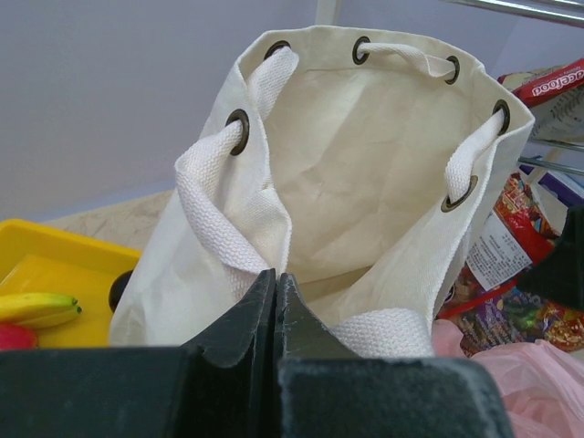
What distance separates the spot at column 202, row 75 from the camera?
51 cm
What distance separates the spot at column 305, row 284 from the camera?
45 cm
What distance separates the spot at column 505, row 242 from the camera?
40 cm
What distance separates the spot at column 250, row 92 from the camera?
22 cm
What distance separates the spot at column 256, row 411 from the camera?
6 cm
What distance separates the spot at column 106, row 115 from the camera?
49 cm
